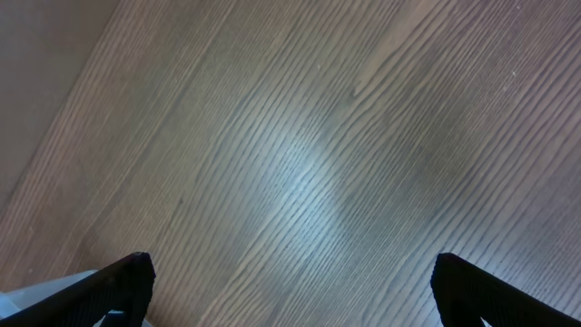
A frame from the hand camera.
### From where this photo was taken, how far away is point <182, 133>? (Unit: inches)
about 16.5 inches

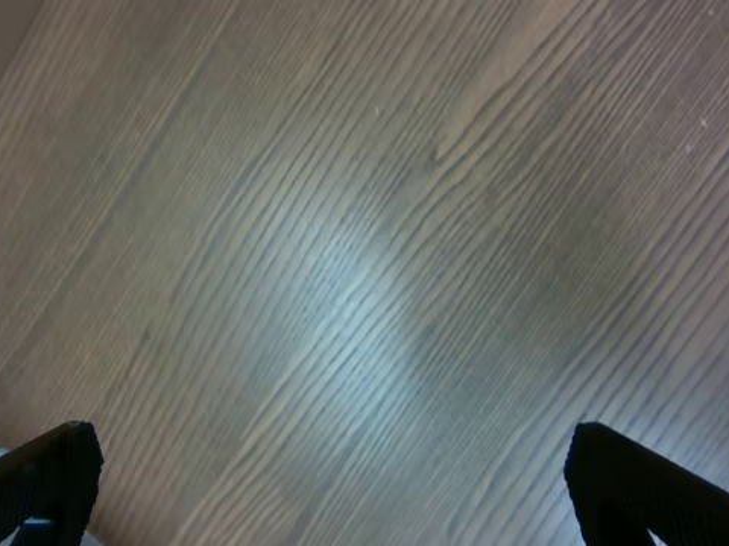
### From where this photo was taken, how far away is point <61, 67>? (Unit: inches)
about 16.5 inches

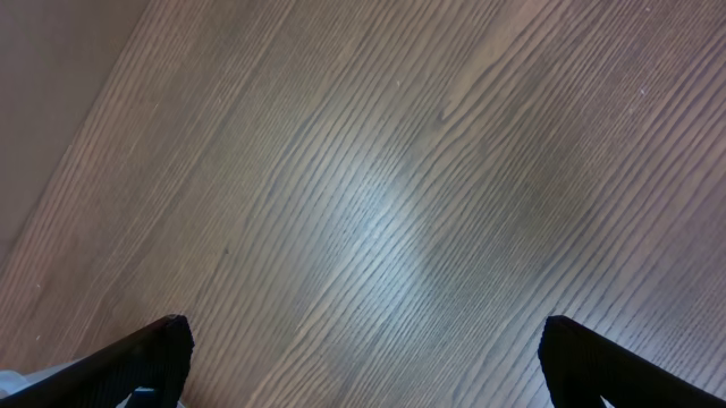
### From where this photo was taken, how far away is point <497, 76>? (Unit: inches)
about 14.2 inches

